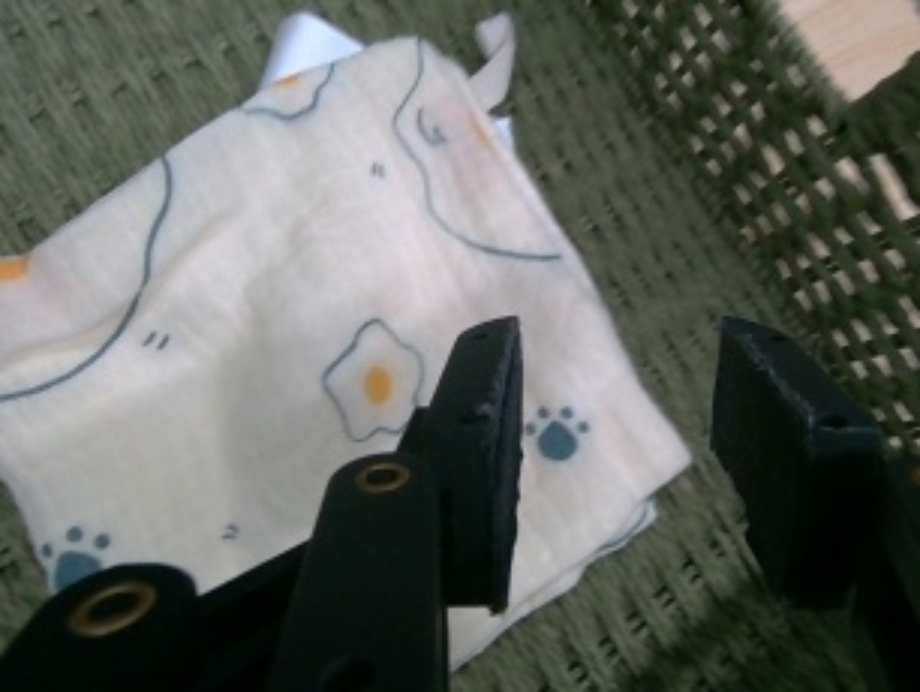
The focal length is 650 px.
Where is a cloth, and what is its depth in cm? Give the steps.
Location: (196, 353)
Edges: (42, 562), (572, 253)
Span in pixels = sqrt((572 - 42)**2 + (562 - 253)**2) = 613 px
True span ~ 14.6 cm
Distance from the camera = focal length * true span / span in pixels = 650 * 14.6 / 613 = 15.5 cm
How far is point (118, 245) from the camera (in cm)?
14.8
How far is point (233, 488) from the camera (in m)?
0.157
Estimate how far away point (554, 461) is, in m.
0.176
